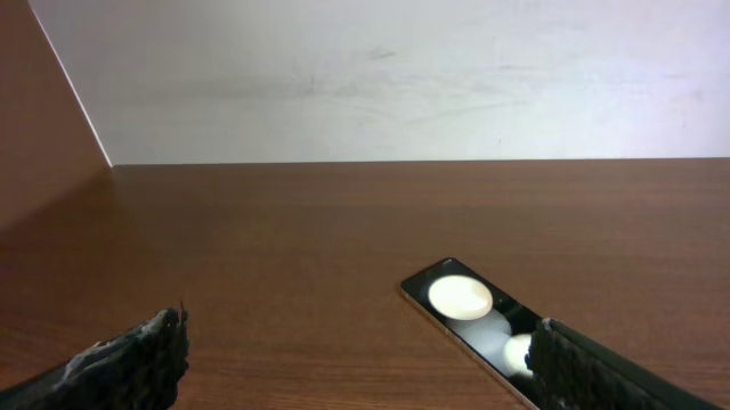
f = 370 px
Input: Is the phone located at <487, 320> further left than the gripper is?
Output: no
